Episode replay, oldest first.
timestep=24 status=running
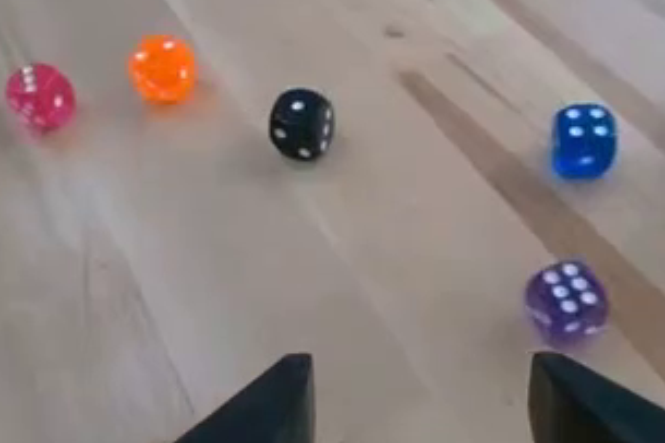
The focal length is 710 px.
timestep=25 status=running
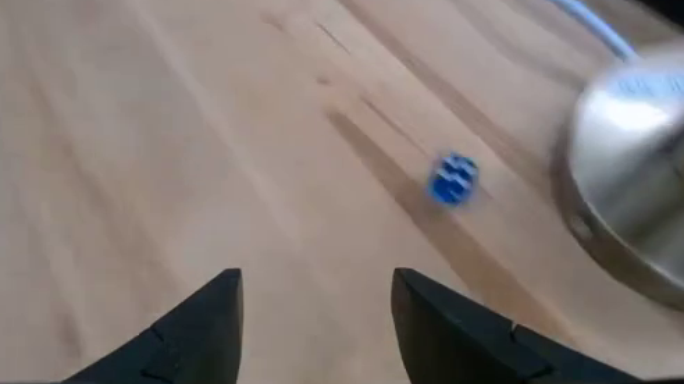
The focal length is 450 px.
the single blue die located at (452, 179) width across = 0.7 inches
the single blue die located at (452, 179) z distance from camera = 7.0 inches
